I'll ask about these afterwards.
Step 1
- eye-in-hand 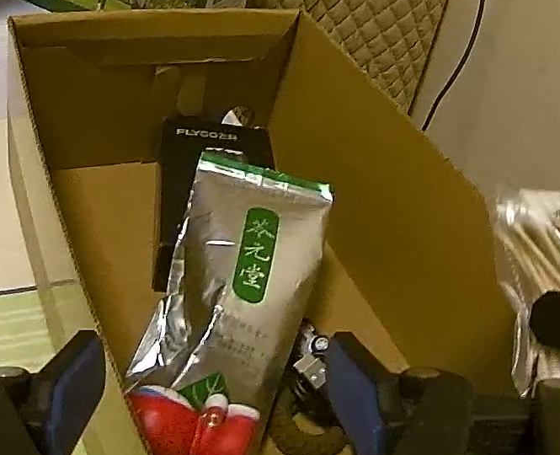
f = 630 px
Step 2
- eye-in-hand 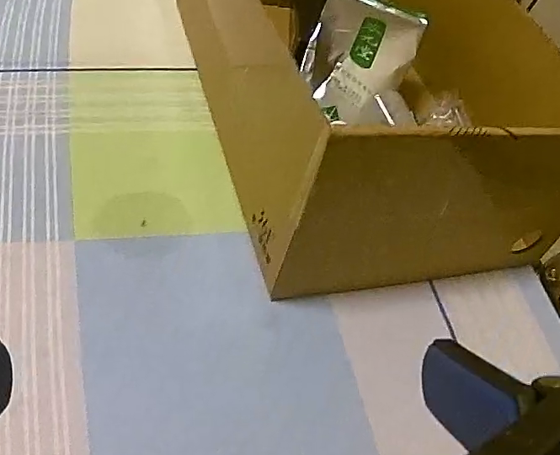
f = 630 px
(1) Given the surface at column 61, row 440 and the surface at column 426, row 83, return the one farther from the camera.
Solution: The surface at column 426, row 83
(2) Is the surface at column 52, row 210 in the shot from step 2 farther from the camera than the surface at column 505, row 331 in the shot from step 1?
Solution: Yes
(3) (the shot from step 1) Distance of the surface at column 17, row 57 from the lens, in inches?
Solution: 12.5 inches
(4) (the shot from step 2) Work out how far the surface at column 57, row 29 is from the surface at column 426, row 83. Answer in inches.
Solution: 13.3 inches
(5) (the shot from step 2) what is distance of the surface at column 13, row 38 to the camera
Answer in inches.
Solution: 19.0 inches
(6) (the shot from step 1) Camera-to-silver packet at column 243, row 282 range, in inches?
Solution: 13.0 inches
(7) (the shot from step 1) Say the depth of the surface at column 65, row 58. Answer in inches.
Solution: 14.9 inches
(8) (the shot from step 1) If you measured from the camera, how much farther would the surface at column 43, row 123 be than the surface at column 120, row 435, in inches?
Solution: 7.9 inches
